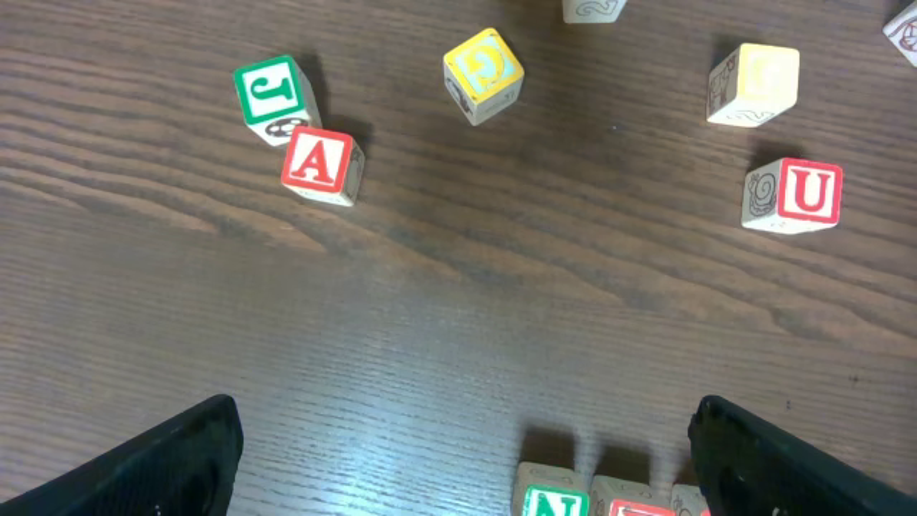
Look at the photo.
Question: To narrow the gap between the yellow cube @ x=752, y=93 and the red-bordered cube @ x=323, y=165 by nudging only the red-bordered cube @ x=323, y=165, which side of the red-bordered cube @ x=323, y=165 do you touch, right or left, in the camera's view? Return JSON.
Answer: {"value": "left"}

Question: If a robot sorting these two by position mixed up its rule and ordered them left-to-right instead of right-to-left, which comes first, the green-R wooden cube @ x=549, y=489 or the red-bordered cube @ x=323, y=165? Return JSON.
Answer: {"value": "the red-bordered cube"}

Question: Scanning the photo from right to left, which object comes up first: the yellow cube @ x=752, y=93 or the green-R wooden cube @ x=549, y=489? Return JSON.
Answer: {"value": "the yellow cube"}

